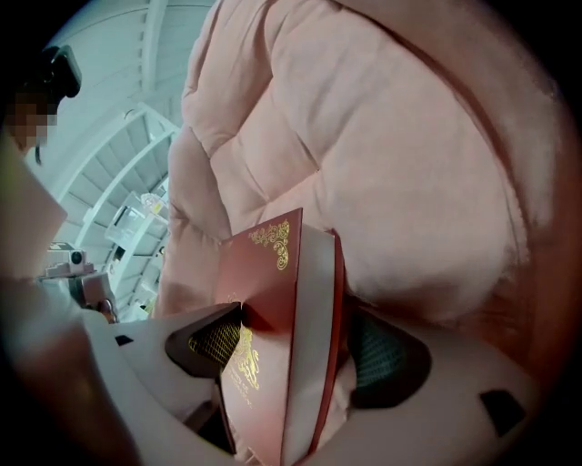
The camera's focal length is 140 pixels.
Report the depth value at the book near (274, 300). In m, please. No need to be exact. 0.08 metres.
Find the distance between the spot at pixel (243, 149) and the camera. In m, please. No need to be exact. 0.19 metres.
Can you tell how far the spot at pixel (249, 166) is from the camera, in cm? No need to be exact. 19 centimetres.
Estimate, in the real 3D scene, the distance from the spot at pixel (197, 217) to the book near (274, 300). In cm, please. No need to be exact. 31 centimetres.
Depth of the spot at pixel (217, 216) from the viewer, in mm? 283 millimetres.
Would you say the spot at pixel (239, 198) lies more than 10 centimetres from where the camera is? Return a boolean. True
